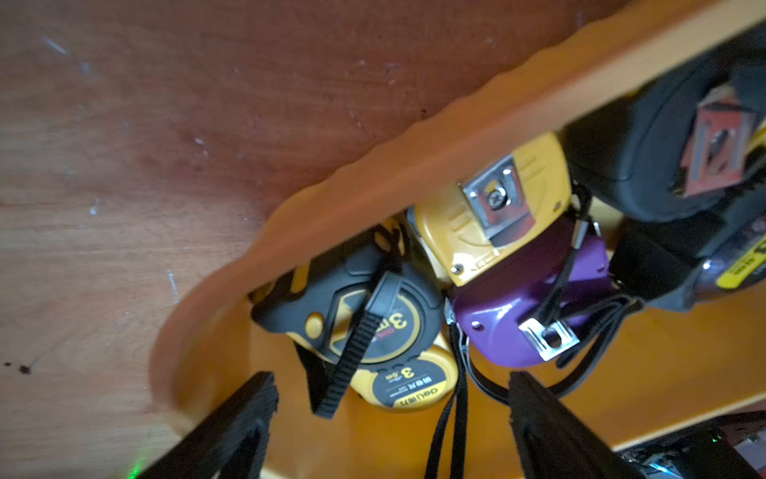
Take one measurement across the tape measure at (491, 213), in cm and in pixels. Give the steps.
Physical span ≈ 6.0 cm
Edges: (429, 249), (567, 171)
Span in pixels = sqrt((567 - 429)^2 + (249 - 171)^2) = 159 px
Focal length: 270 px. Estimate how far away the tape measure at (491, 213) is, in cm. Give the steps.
Distance from the camera = focal length * physical span / span in pixels = 270 * 6.0 / 159 = 10.2 cm
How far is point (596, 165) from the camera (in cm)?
9.8
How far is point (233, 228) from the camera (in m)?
0.119
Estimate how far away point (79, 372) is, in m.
0.151
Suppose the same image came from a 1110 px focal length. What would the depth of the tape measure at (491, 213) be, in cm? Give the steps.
Distance from the camera = focal length * physical span / span in pixels = 1110 * 6.0 / 159 = 41.9 cm
